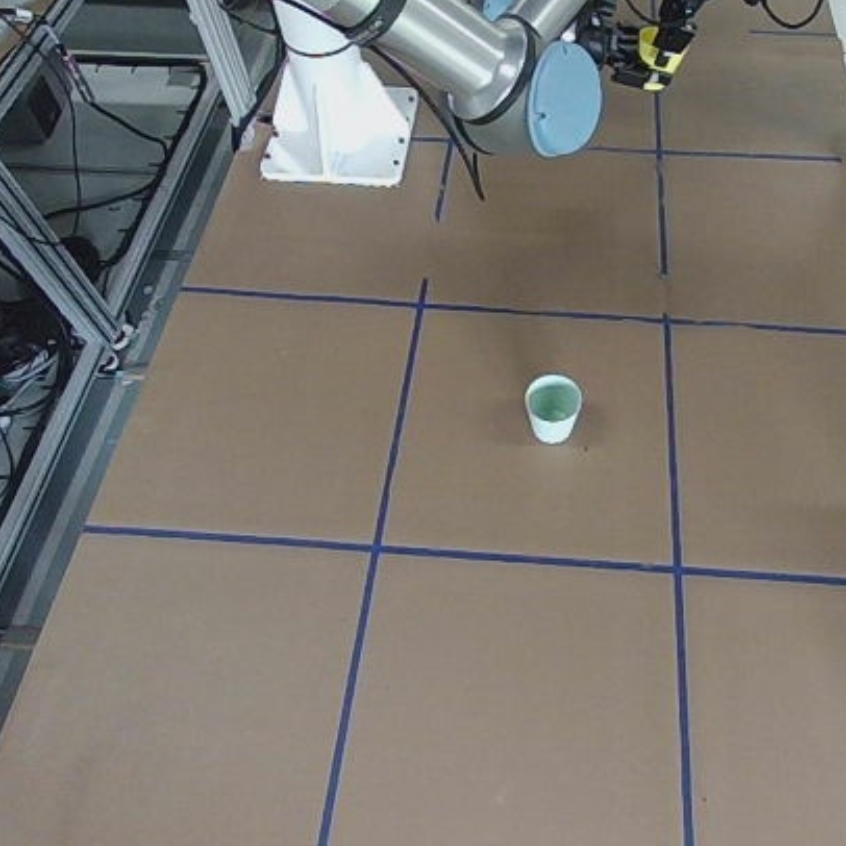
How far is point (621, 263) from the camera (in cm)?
130.5
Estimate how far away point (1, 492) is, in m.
1.836
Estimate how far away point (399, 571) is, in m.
1.004
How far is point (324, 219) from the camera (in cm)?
136.0
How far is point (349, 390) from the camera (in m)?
1.159
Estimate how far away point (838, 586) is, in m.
0.993
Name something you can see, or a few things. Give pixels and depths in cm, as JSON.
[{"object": "green plastic cup", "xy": [553, 401], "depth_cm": 112.2}]
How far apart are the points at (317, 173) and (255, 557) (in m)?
0.710
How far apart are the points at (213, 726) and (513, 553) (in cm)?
40.5
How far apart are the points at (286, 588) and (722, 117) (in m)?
1.160
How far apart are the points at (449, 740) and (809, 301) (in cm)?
85.0
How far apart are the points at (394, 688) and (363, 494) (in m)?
0.256
